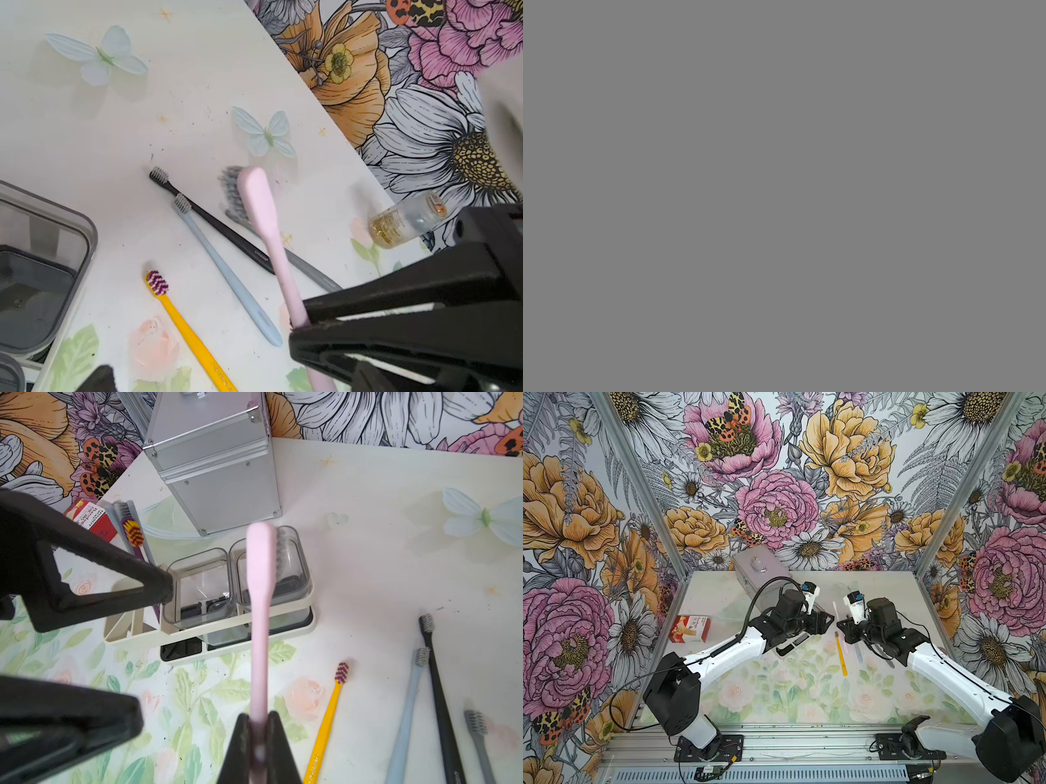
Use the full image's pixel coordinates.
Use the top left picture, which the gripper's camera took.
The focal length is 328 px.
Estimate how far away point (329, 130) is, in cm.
57.6
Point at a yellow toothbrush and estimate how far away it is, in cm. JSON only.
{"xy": [205, 356], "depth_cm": 30.3}
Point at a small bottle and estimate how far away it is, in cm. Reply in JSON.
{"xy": [405, 219], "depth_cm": 45.5}
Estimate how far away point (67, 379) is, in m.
0.254
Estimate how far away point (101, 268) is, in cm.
30.2
